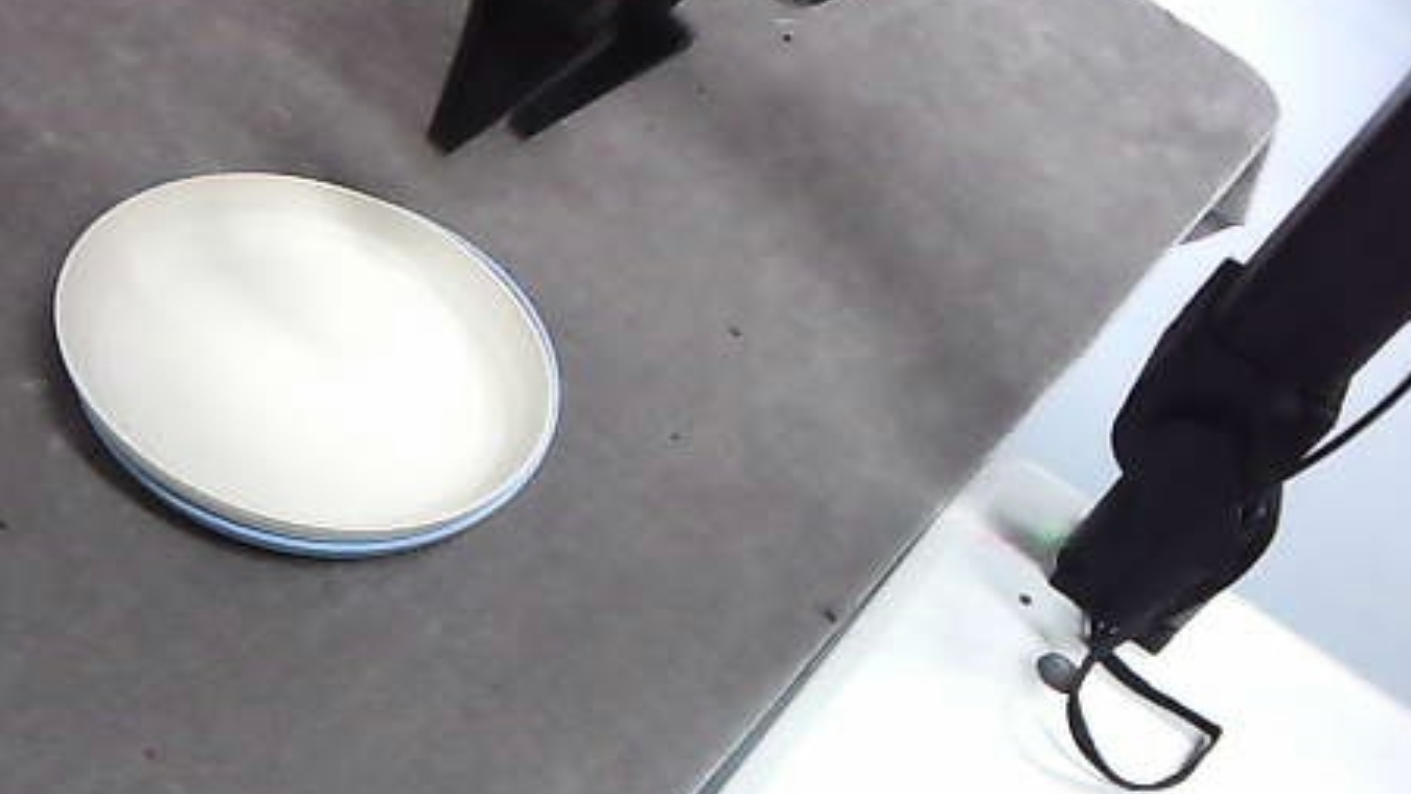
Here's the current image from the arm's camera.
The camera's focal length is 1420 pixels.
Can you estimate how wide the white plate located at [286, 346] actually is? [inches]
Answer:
The white plate located at [286, 346]: about 8.1 in.
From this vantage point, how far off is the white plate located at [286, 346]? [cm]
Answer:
Around 59.9 cm.
